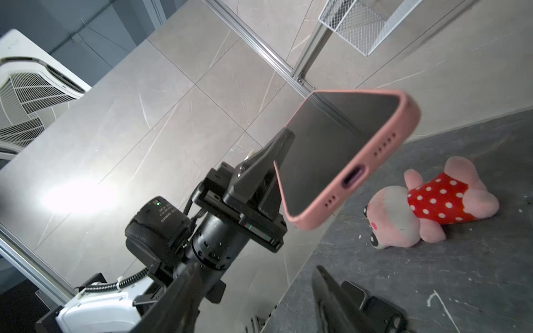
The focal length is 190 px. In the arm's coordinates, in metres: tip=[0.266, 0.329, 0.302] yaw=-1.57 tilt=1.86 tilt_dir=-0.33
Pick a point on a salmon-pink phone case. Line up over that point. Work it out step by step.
Salmon-pink phone case: pixel (398, 127)
Going straight down, the gripper lands: below the picture
Gap right in the picture ≈ 0.083 m
Gap up in the picture ≈ -0.022 m (measured in the arm's xy plane; from this camera angle, the point appears above the landing spot)
Picture right, in the arm's axes = (cos(yaw), sin(yaw)) = (cos(-1.57), sin(-1.57)) = (0.001, -1.000)
Picture up, in the arm's axes = (-sin(yaw), cos(yaw)) = (1.000, 0.001)
Move = gap right * picture right + gap up * picture up = 0.083 * (0.001, -1.000) + (-0.022) * (1.000, 0.001) = (-0.022, -0.083) m
Goal = tip + move = (0.266, 0.329) + (-0.022, -0.083) = (0.244, 0.246) m
Distance to move = sqrt((-0.022)^2 + (-0.083)^2) = 0.086 m
Already lined up (within 0.02 m)? 0.086 >= 0.02, so no
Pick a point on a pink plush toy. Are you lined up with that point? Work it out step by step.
Pink plush toy: pixel (406, 214)
Going straight down, the gripper lands: below the picture
Gap right in the picture ≈ 0.156 m
Gap up in the picture ≈ 0.248 m
Picture right, in the arm's axes = (cos(yaw), sin(yaw)) = (cos(-1.57), sin(-1.57)) = (0.001, -1.000)
Picture up, in the arm's axes = (-sin(yaw), cos(yaw)) = (1.000, 0.001)
Move = gap right * picture right + gap up * picture up = 0.156 * (0.001, -1.000) + 0.248 * (1.000, 0.001) = (0.248, -0.156) m
Goal = tip + move = (0.266, 0.329) + (0.248, -0.156) = (0.514, 0.173) m
Distance to move = sqrt(0.248^2 + (-0.156)^2) = 0.293 m
Lined up (within 0.02 m)? 0.293 >= 0.02, so no
